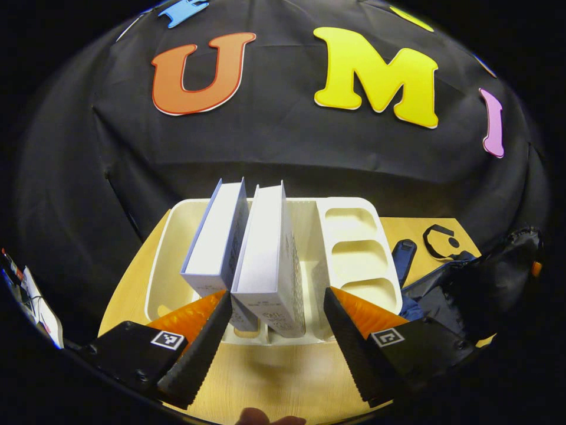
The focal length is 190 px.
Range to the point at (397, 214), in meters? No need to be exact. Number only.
0.52

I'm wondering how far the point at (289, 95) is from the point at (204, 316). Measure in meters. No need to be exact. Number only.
0.42

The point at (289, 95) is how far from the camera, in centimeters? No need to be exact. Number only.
32

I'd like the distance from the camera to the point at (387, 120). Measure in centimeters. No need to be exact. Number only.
34

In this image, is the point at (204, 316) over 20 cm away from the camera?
no

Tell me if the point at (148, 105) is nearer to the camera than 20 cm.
no

